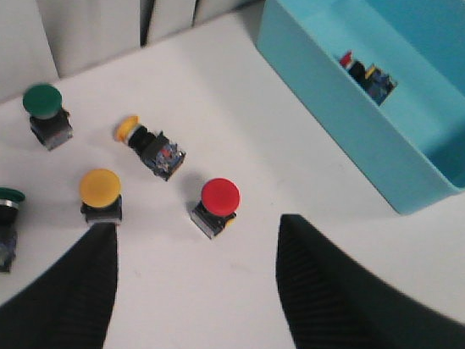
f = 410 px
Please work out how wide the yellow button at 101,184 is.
Just about 3.7 centimetres.
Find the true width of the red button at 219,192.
Somewhere near 3.6 centimetres.
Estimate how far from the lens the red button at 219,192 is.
Somewhere near 39.8 centimetres.
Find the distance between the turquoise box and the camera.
The turquoise box sits about 65.1 centimetres away.
